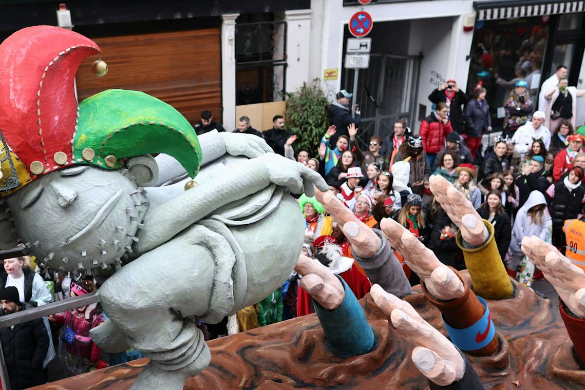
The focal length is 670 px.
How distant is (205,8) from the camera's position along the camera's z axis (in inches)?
412

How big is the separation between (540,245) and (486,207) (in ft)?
8.59

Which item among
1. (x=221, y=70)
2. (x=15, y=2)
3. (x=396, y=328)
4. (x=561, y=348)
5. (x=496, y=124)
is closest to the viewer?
(x=396, y=328)

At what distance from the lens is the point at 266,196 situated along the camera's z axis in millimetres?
3038

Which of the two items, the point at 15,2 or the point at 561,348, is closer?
the point at 561,348

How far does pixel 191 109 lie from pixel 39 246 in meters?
8.72

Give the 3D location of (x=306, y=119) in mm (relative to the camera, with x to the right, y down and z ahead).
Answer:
(223, -1245, 11174)

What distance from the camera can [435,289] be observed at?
384 centimetres

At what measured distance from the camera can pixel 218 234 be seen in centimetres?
291

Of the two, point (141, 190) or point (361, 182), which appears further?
point (361, 182)

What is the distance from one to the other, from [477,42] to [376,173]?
7363mm

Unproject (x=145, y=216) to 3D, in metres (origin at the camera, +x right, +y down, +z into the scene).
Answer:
(-0.65, 0.09, 2.90)

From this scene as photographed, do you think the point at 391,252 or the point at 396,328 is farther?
the point at 391,252

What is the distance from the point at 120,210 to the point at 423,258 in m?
1.95

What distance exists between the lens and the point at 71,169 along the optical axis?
8.69 ft

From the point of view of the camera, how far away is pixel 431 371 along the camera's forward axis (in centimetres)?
333

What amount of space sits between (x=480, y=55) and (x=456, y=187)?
7596 mm

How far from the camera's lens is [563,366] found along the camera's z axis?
4.19 m

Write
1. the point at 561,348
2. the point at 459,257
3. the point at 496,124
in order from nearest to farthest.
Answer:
1. the point at 561,348
2. the point at 459,257
3. the point at 496,124

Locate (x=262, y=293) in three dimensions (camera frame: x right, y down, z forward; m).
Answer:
(-0.14, 0.46, 3.09)

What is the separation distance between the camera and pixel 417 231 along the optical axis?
6.28 m

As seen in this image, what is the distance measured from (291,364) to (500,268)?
5.44 ft

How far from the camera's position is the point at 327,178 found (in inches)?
311
